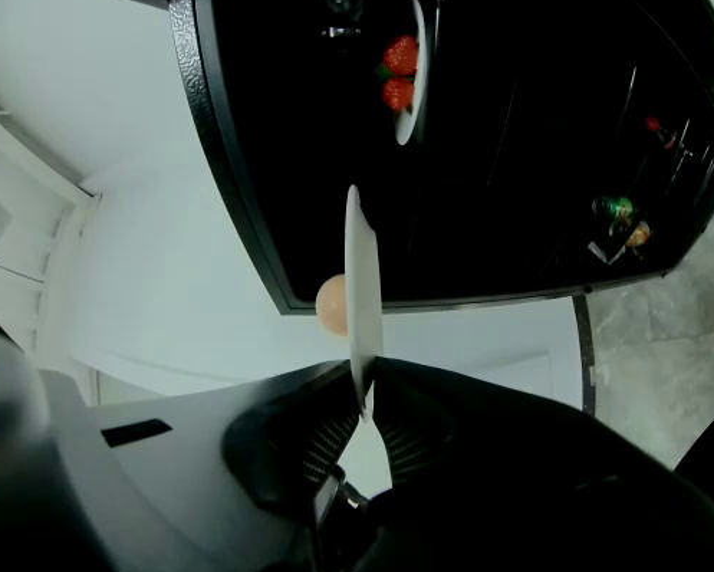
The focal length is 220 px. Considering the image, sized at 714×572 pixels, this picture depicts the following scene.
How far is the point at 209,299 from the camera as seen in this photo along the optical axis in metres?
0.71

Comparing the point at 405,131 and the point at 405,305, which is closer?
the point at 405,131

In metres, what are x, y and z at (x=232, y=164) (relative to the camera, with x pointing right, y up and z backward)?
(-0.095, 0.087, -0.135)

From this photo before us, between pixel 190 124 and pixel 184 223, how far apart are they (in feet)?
1.38

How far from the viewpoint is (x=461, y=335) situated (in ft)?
2.17

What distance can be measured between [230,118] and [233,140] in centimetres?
1.5

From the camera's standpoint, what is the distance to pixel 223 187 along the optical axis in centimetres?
15.0

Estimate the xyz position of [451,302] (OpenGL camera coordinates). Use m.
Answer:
(0.126, -0.024, -0.277)

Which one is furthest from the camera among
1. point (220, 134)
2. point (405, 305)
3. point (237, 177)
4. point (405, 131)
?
point (405, 305)

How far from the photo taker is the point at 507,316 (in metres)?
0.67

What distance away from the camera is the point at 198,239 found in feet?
2.48

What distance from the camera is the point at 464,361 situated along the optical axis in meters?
0.65

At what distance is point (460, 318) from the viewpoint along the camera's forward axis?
67.1 centimetres

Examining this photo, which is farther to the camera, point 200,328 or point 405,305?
point 200,328

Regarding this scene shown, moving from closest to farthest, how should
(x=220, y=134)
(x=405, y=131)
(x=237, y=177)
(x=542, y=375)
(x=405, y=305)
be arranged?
(x=220, y=134) < (x=237, y=177) < (x=405, y=131) < (x=405, y=305) < (x=542, y=375)

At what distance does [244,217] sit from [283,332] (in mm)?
562

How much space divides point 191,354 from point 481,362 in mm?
985

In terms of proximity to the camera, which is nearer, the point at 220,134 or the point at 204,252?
the point at 220,134

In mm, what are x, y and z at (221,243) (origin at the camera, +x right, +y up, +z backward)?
(-514, 147, -747)

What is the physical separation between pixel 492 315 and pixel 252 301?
0.81 meters

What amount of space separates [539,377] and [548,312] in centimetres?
24.4

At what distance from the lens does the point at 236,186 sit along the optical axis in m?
0.15

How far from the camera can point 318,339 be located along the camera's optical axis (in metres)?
0.67
